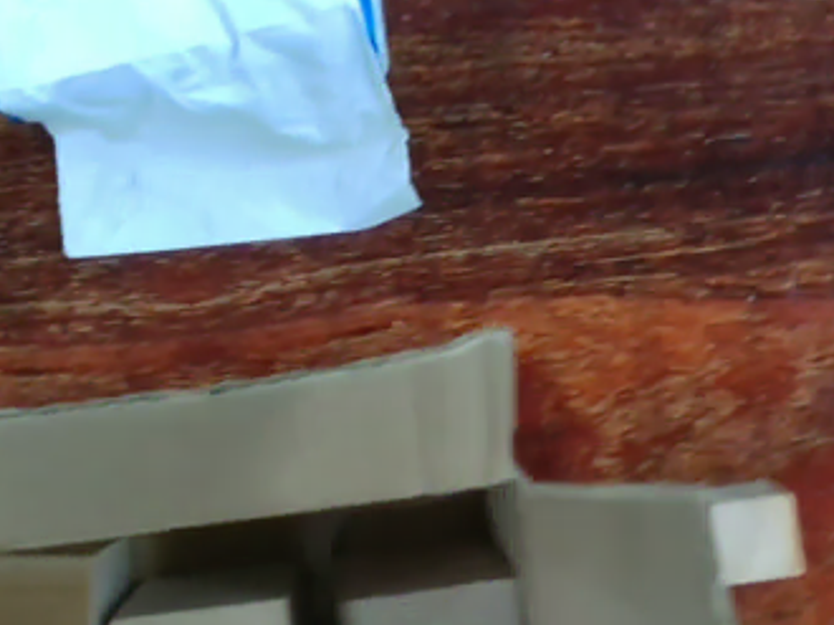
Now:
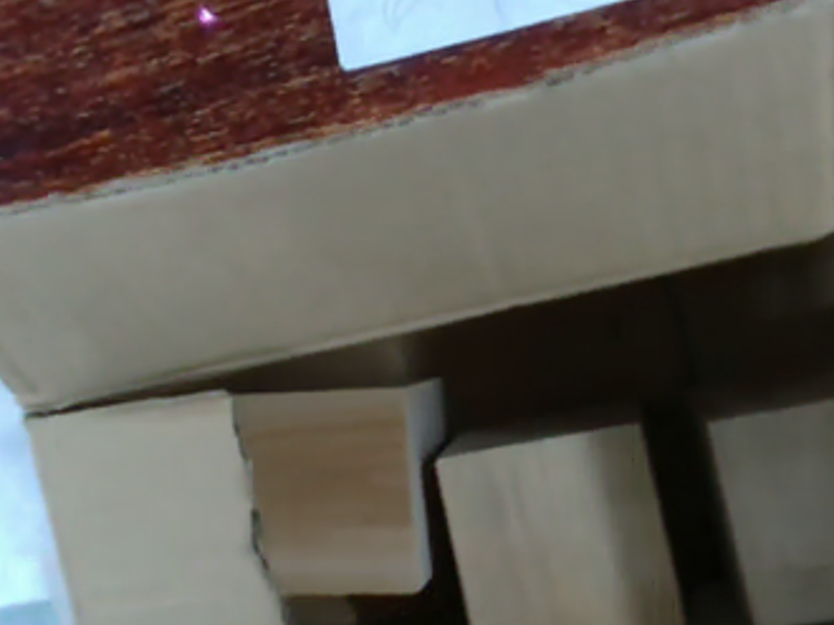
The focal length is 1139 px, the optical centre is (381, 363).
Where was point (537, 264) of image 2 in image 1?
[190, 505]
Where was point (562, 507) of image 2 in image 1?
out of view
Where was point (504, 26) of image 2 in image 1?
[210, 241]
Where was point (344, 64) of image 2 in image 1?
[68, 253]
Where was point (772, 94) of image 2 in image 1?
[360, 416]
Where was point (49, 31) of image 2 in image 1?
out of view
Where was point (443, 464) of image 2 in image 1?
out of view
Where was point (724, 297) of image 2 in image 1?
hidden
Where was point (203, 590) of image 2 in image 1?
out of view
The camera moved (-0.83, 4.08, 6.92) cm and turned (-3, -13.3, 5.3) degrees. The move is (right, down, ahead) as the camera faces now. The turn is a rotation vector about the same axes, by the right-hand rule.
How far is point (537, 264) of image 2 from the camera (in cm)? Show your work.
Same point in image 1: (190, 505)
Lens distortion: small
With the camera's turn undone = (190, 505) rotated by (3, 13.3, -5.3) degrees = (467, 448)
Shift in y = 448 - 264 = 184 px
Pixels from centre = 448 - 363 = 85 px
Depth = (focal length * move down - pixels from centre * move ahead) / shift = (1139 * 4.08 - 85 * 6.92) / 184 = (4647.12 - 588.2) / 184 = 4058.92 / 184 = 22.1 cm
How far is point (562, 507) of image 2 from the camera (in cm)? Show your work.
Same point in image 1: out of view, so can't triangulate
Depth ~ 31.7 cm
